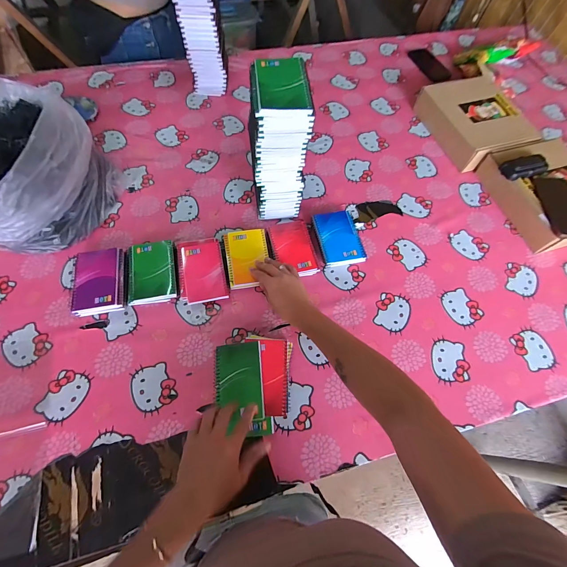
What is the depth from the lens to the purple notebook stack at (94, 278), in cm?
59.6
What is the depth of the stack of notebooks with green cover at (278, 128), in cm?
59.8
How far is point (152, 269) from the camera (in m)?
0.62
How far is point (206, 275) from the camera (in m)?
0.62
